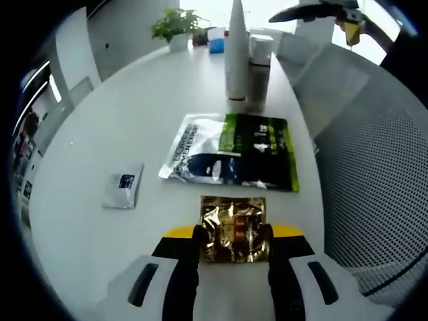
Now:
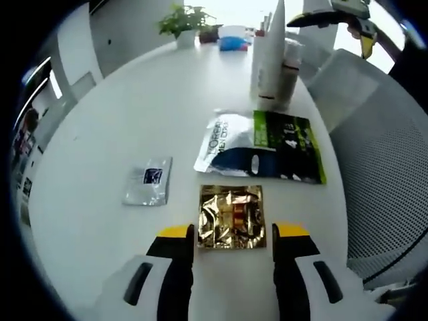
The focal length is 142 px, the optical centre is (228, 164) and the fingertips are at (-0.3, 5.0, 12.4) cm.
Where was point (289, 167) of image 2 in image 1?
[254, 173]
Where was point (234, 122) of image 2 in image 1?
[203, 127]
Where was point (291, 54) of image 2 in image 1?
[260, 51]
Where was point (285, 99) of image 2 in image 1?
[258, 99]
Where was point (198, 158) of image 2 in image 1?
[164, 164]
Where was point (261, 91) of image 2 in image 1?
[230, 93]
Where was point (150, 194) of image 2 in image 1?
[123, 198]
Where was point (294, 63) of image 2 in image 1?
[263, 61]
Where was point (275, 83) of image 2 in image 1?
[242, 83]
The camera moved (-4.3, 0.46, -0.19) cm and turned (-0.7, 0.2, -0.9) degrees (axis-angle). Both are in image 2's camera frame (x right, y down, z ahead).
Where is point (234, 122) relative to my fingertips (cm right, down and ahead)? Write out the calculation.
Match in image 1: (203, 127)
Lens distortion: small
Without the rotation = (203, 127) rotated by (0.7, -0.2, 0.9) degrees = (203, 125)
Disparity in x = 203 − 234 = -31 px
Pixels from centre = 203 − 228 = -25 px
Depth = (focal length × move right − pixels from centre × move ahead) ÷ disparity = (142 × (-4.3) − (-25) × (-0.19)) ÷ (-31) = (-610.6 − 4.75) ÷ (-31) = -615.35 ÷ (-31) = 19.9 cm
Right of the camera ≈ 0.9 cm
Down from the camera ≈ -6.1 cm
From the fingertips = (right, down, depth) − fingertips = (0.9, -6.1, 19.9) − (-0.3, 5.0, 12.4) = (1.2, -11.1, 7.5) cm
Between the fingers? no
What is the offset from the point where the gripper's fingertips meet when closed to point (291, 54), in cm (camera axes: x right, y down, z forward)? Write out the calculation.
Match in image 1: (260, 51)
Lens distortion: too large to triangulate
Estimated depth ≈ 13.1 cm
Right of the camera ≈ 8.4 cm
Down from the camera ≈ -14.6 cm
From the fingertips = (right, down, depth) − fingertips = (8.4, -14.6, 13.1) − (-0.3, 5.0, 12.4) = (8.7, -19.6, 0.7) cm
Between the fingers? no
